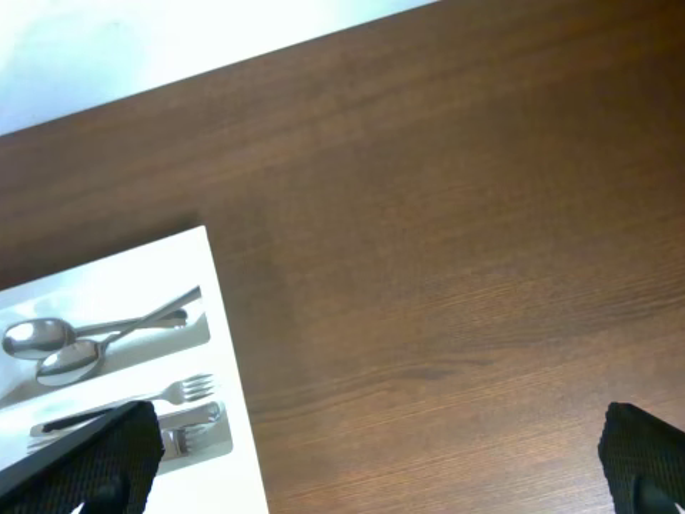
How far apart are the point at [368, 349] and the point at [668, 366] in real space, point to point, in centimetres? Looks like 28.6cm.
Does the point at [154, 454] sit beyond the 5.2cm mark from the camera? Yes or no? Yes
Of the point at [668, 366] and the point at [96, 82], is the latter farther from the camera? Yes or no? Yes
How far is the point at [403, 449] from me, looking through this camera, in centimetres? It's about 43.7cm away.
